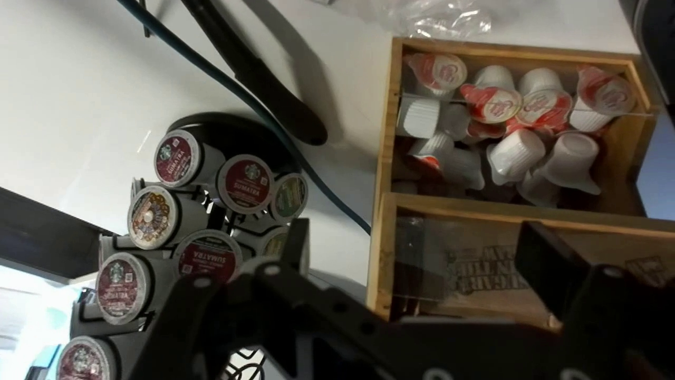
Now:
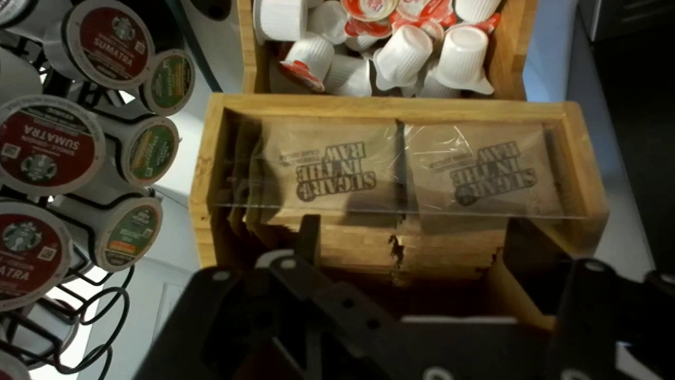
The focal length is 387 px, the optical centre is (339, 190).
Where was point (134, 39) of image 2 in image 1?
[260, 176]
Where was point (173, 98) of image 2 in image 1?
[293, 208]
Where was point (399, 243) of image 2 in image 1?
hidden
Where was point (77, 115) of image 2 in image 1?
[224, 239]
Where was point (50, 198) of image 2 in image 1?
hidden
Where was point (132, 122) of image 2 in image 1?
[262, 234]
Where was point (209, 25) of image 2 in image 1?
[314, 149]
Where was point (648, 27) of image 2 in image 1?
out of view
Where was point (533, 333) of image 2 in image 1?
on the gripper
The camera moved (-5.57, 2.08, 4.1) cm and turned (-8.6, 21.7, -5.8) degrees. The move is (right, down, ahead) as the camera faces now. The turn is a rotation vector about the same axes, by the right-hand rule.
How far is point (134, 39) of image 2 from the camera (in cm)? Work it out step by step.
Match in image 1: (260, 176)
Lens distortion: small
Corrected for the turn = (260, 176) rotated by (8.6, -21.7, 5.8) degrees = (87, 91)
Shift in y = 91 - 39 = 52 px
Pixels from centre = 91 - 190 = -99 px
Depth = (focal length × move down - pixels from centre × move ahead) / shift = (387 × 2.08 - (-99) × 4.1) / 52 = (804.96 - (-405.9)) / 52 = 1210.86 / 52 = 23.3 cm
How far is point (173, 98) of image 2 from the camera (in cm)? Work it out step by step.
Match in image 1: (293, 208)
Lens distortion: small
Corrected for the turn = (293, 208) rotated by (8.6, -21.7, 5.8) degrees = (130, 134)
Shift in x = 130 - 173 = -43 px
Pixels from centre = 130 - 339 = -209 px
Depth = (focal length × move right - pixels from centre × move ahead) / shift = (387 × (-5.57) - (-209) × 4.1) / (-43) = (-2155.59 - (-856.9)) / (-43) = -1298.69 / (-43) = 30.2 cm
